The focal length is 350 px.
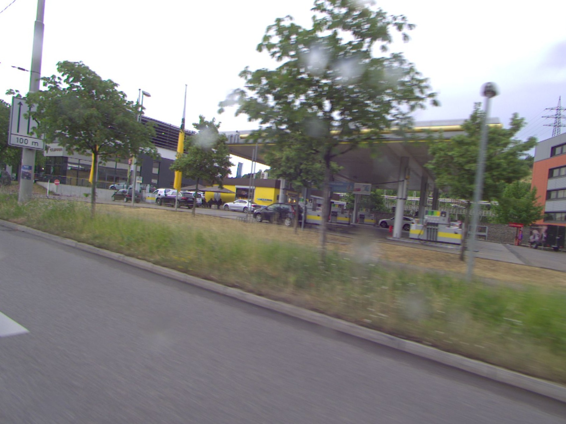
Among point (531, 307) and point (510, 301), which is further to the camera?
point (510, 301)

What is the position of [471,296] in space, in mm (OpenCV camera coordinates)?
(2967, 1284, 5307)

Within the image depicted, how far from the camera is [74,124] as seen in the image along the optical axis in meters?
11.6

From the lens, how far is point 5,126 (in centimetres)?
1739

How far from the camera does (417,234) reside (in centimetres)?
2049

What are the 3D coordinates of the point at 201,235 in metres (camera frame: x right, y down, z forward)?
(-2.24, 0.64, 9.74)

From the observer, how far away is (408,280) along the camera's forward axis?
627 cm

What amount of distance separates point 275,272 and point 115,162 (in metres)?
9.78

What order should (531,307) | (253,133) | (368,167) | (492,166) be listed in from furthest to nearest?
(368,167), (492,166), (253,133), (531,307)

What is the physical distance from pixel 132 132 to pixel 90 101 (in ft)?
7.22

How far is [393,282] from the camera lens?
6607 mm

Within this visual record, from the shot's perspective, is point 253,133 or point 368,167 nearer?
point 253,133

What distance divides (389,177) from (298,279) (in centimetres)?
2787

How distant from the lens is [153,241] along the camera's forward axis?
28.8ft

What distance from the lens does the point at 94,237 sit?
9.97 meters

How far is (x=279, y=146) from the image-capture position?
7.35 metres

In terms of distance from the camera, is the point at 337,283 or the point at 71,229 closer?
the point at 337,283

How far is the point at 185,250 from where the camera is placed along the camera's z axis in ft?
26.6

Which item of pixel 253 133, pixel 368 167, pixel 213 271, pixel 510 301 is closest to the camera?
pixel 510 301

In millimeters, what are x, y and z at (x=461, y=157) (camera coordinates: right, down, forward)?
(6243, -1818, 11912)

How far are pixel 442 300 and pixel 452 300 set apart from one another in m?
0.21

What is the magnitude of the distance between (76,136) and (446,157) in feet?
42.3

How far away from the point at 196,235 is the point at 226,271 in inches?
65.5
